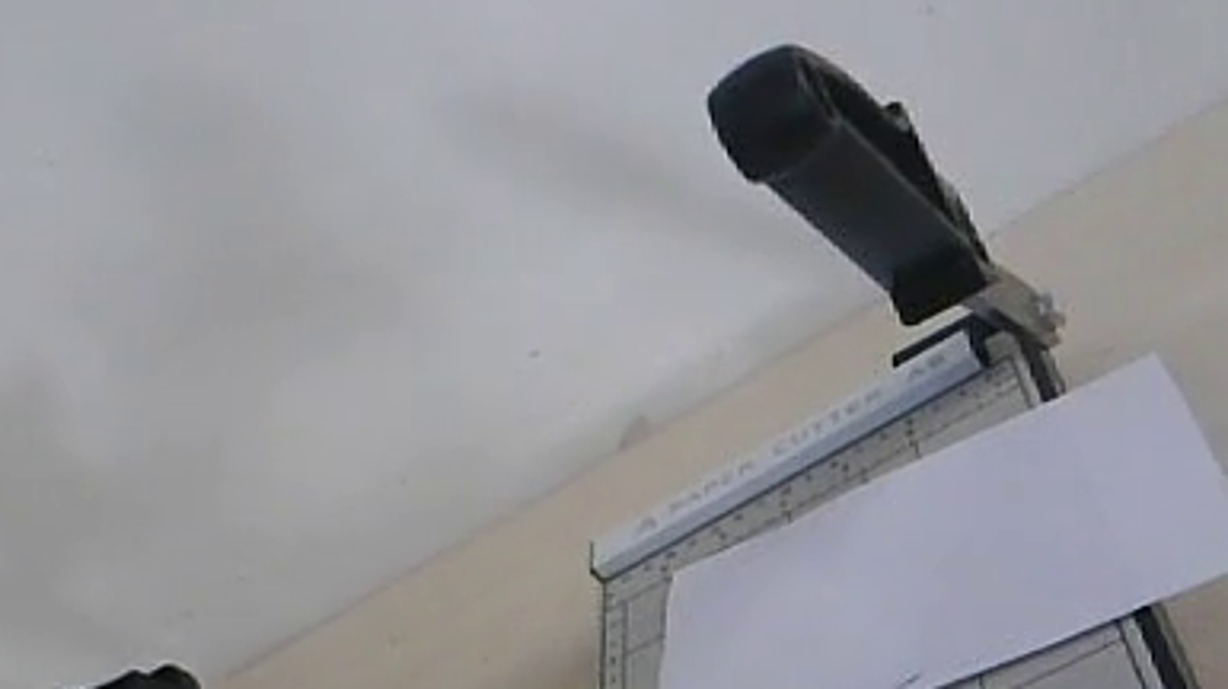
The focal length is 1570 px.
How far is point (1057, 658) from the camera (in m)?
0.422
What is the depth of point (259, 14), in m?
0.638
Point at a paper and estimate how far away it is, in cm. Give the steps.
Position in the image: (1079, 515)
Edges: (659, 683), (1213, 455)
Apparent size = √((1213 - 659)² + (683 - 455)²) = 599 px
Actual size ≈ 18.6 cm
Distance = focal length × actual size / apparent size = 1570 × 18.6 / 599 = 48.8 cm
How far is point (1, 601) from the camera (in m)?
0.825
